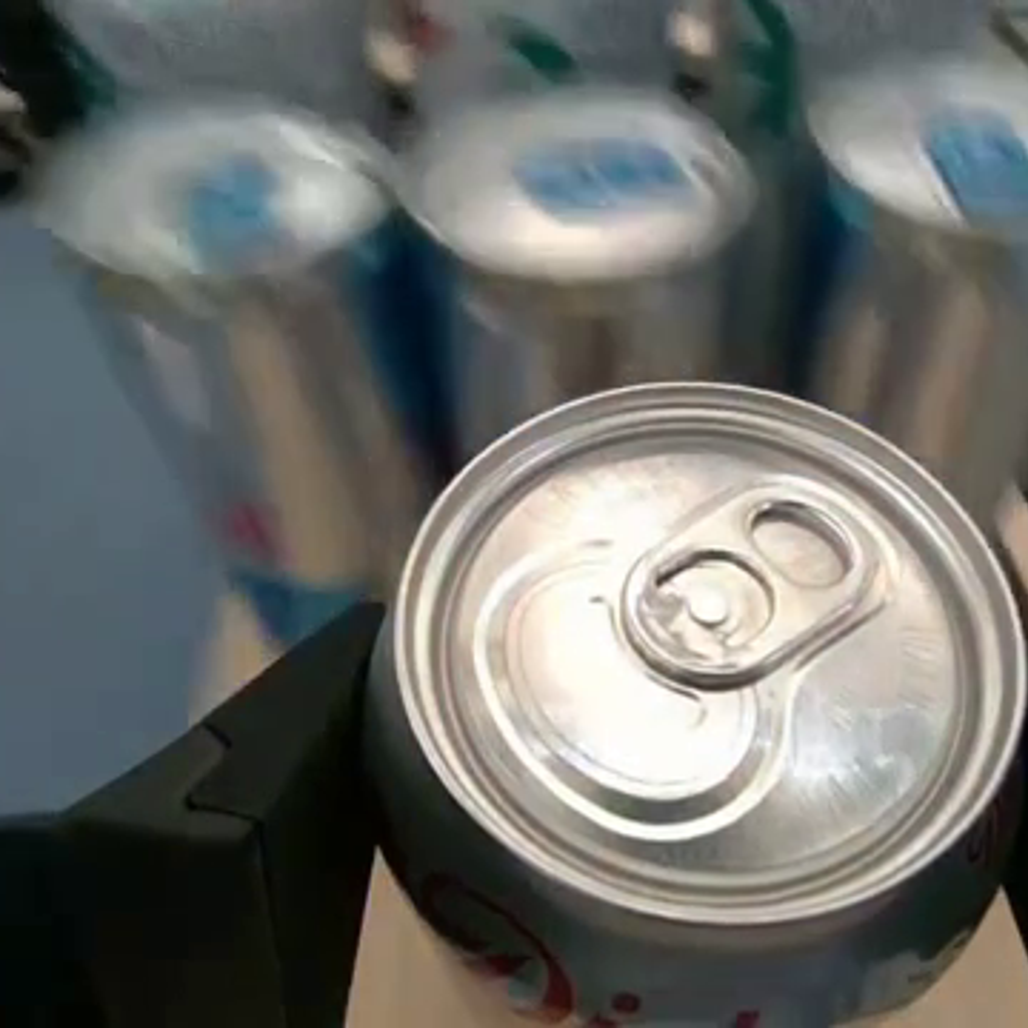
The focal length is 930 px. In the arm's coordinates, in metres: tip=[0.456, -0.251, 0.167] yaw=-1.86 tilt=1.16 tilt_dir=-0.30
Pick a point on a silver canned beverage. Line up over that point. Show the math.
Silver canned beverage: at (703, 672)
Where the gripper would land: (692, 674)
Offset right in the image ~ -0.001 m
Offset up in the image ~ -0.016 m
Image right, in the arm's axes = (cos(yaw), sin(yaw)) = (cos(-1.86), sin(-1.86)) = (-0.285, -0.958)
Image up, in the arm's axes = (-sin(yaw), cos(yaw)) = (0.958, -0.285)
Move = offset right * image right + offset up * image up = -0.001 * (-0.285, -0.958) + (-0.016) * (0.958, -0.285) = (-0.015, 0.006) m
New position = tip + move = (0.456, -0.251) + (-0.015, 0.006) = (0.441, -0.245) m
Distance to move = sqrt((-0.015)**2 + 0.006**2) = 0.016 m
Lined up before moving (within 0.02 m)? 0.016 < 0.02, so yes
